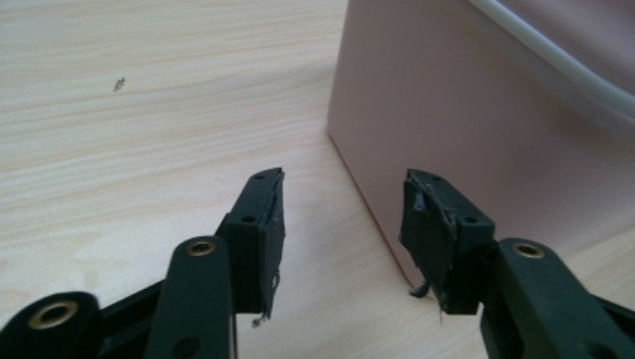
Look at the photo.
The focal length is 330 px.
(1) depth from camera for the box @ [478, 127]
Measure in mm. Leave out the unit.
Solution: 115
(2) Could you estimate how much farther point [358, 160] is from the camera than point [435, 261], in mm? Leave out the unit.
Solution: 115
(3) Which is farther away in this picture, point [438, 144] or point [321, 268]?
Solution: point [321, 268]
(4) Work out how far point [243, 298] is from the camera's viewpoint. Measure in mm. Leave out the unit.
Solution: 75
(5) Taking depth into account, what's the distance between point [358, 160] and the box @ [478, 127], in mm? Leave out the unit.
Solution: 88
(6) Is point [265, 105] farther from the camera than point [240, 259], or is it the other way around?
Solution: point [265, 105]
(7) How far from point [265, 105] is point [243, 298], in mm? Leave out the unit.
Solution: 188
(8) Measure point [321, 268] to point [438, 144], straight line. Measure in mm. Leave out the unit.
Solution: 90
